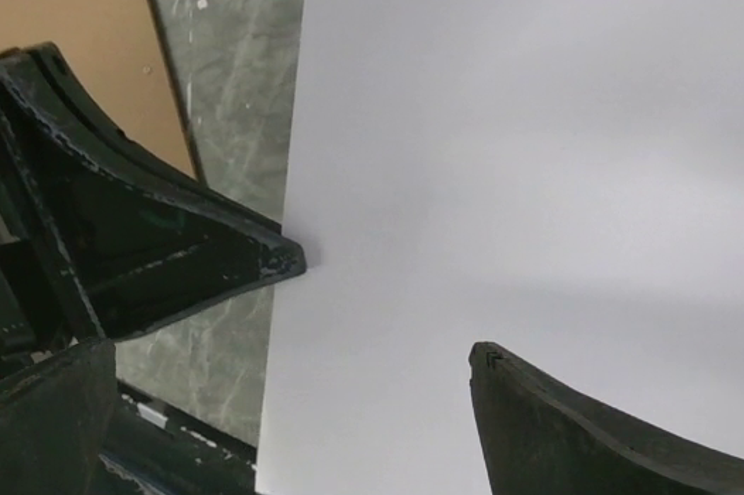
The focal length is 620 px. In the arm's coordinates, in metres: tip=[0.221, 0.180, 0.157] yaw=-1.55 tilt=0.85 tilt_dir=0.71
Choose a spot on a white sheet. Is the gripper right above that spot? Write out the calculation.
White sheet: pixel (596, 184)
Going straight down, the gripper lands at: (499, 247)
Offset right in the image ≈ 0.036 m
Offset up in the image ≈ 0.028 m
Image right, in the arm's axes = (cos(yaw), sin(yaw)) = (cos(-1.55), sin(-1.55)) = (0.021, -1.000)
Image up, in the arm's axes = (-sin(yaw), cos(yaw)) = (1.000, 0.021)
Move = offset right × image right + offset up × image up = 0.036 × (0.021, -1.000) + 0.028 × (1.000, 0.021) = (0.029, -0.035) m
Target = tip + move = (0.221, 0.180) + (0.029, -0.035) = (0.250, 0.145) m
Distance to move = √(0.029² + (-0.035)²) = 0.045 m
Lined up (within 0.02 m)? 0.045 ≥ 0.02, so no
